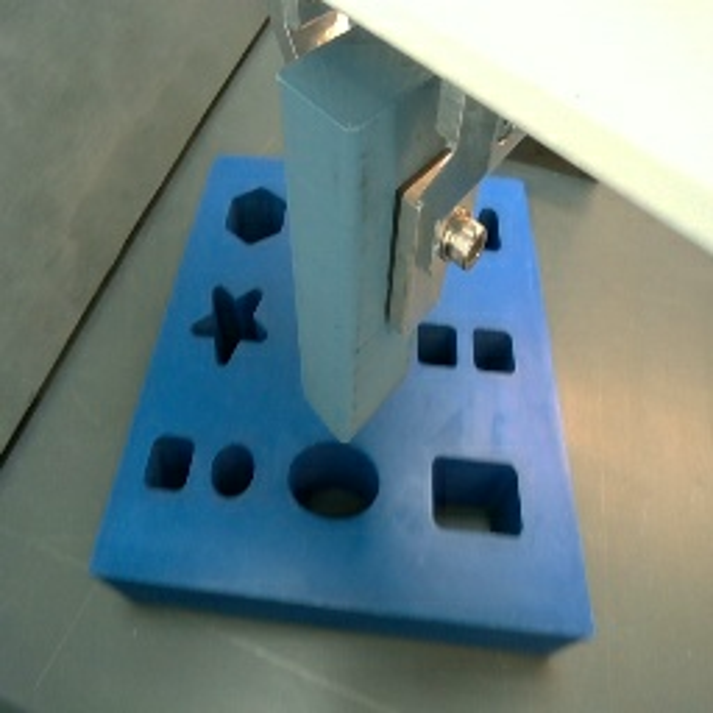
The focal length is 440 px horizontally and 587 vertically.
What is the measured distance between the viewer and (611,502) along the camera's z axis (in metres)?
0.26

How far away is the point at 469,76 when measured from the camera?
69 mm

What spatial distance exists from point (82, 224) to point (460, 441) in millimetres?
296

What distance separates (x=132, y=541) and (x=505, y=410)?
194 mm

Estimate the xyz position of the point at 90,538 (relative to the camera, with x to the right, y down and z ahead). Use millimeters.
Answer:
(-151, 79, 254)

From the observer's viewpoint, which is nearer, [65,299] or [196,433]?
[196,433]

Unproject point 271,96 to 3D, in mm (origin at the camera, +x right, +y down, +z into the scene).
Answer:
(-79, -203, 445)

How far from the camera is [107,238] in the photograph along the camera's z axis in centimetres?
33.6

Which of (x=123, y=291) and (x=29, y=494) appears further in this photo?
(x=123, y=291)

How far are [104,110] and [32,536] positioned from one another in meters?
0.25

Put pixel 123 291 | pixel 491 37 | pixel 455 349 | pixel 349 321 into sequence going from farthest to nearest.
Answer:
pixel 123 291, pixel 455 349, pixel 349 321, pixel 491 37

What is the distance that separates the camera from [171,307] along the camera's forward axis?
263mm

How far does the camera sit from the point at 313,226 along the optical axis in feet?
0.40

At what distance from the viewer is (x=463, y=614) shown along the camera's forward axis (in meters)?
0.19

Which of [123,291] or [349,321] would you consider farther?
[123,291]

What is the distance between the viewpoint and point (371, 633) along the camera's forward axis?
0.747 ft

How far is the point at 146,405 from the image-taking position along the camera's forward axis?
0.769 feet

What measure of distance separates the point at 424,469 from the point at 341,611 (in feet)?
0.21

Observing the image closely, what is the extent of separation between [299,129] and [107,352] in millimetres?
262

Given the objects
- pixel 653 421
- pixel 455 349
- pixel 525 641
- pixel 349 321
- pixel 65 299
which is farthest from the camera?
pixel 65 299

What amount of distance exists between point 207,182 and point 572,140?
0.29 metres

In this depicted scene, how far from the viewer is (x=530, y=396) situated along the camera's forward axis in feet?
0.78

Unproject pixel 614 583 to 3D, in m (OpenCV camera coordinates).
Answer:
(0.150, 0.095, 0.244)
